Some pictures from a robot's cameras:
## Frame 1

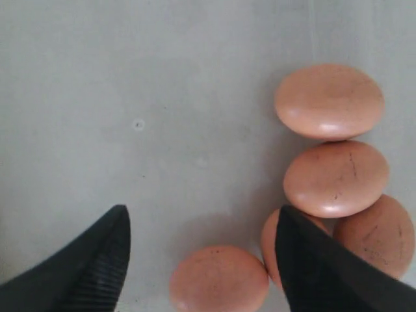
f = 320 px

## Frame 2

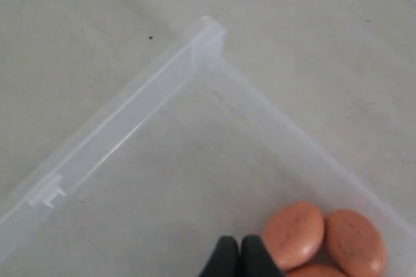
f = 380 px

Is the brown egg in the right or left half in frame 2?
Right.
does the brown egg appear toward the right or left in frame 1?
Right.
